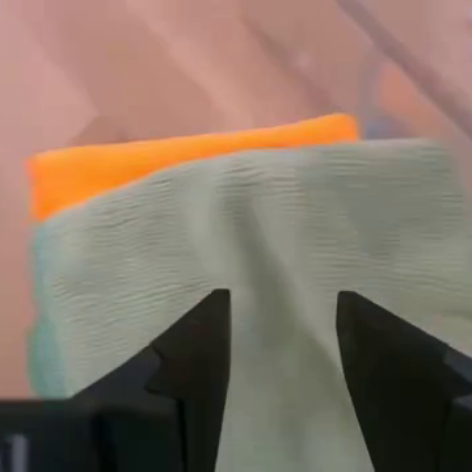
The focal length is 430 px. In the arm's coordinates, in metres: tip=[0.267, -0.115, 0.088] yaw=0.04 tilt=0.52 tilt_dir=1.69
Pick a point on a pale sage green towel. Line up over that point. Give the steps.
Pale sage green towel: at (266, 249)
Spot straight below the gripper: (287, 304)
Offset right in the image ≈ -0.007 m
Offset up in the image ≈ 0.019 m
Image right, in the arm's axes = (cos(yaw), sin(yaw)) = (cos(0.04), sin(0.04)) = (0.999, 0.040)
Image up, in the arm's axes = (-sin(yaw), cos(yaw)) = (-0.040, 0.999)
Move = offset right × image right + offset up × image up = -0.007 × (0.999, 0.040) + 0.019 × (-0.040, 0.999) = (-0.008, 0.019) m
Goal = tip + move = (0.267, -0.115) + (-0.008, 0.019) = (0.259, -0.096) m
Distance to move = √((-0.008)² + 0.019²) = 0.021 m
Lined up before moving (within 0.02 m)? 0.021 ≥ 0.02, so no
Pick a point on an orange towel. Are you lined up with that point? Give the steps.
Orange towel: at (173, 150)
Spot straight below the gripper: (287, 304)
Offset right in the image ≈ -0.047 m
Offset up in the image ≈ 0.066 m
Image right, in the arm's axes = (cos(yaw), sin(yaw)) = (cos(0.04), sin(0.04)) = (0.999, 0.040)
Image up, in the arm's axes = (-sin(yaw), cos(yaw)) = (-0.040, 0.999)
Move = offset right × image right + offset up × image up = -0.047 × (0.999, 0.040) + 0.066 × (-0.040, 0.999) = (-0.050, 0.064) m
Goal = tip + move = (0.267, -0.115) + (-0.050, 0.064) = (0.217, -0.051) m
Distance to move = √((-0.050)² + 0.064²) = 0.081 m
Lined up (within 0.02 m)? 0.081 ≥ 0.02, so no
